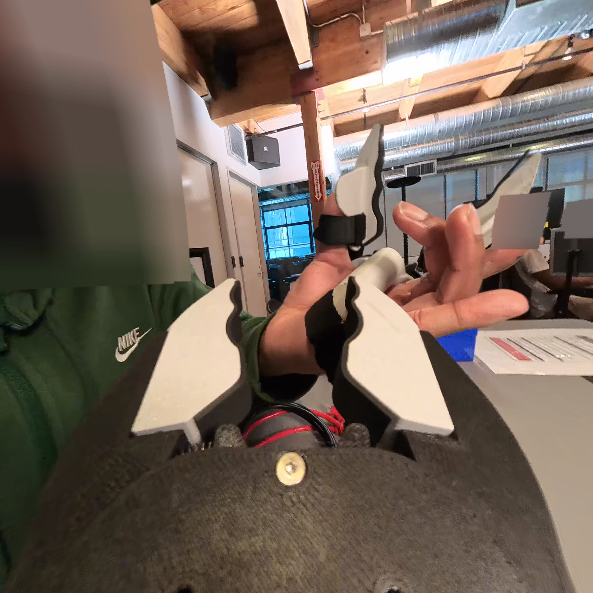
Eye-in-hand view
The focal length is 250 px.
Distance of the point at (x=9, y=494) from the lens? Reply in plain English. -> In camera coordinates, the point at (x=9, y=494) has a depth of 0.6 feet.
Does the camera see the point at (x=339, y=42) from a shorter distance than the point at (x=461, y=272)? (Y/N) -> N
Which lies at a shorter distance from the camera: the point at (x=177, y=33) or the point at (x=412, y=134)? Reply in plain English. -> For the point at (x=177, y=33) versus the point at (x=412, y=134), closer to the camera is the point at (x=177, y=33).
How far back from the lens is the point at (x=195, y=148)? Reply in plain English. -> Looking through the camera, the point at (x=195, y=148) is about 9.1 feet away.
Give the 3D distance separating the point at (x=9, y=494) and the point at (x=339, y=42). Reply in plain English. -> The 3D distance between the point at (x=9, y=494) and the point at (x=339, y=42) comes to 12.3 feet.
